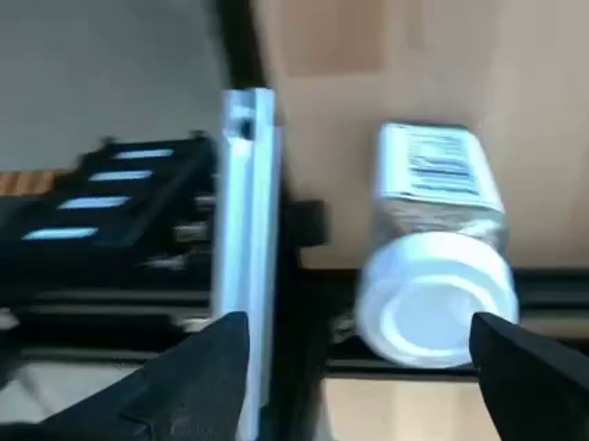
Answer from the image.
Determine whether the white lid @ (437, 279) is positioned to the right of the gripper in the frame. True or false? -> true
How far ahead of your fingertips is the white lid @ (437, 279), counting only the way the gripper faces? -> The along-axis distance from the fingertips to the white lid @ (437, 279) works out to 0.025 m.
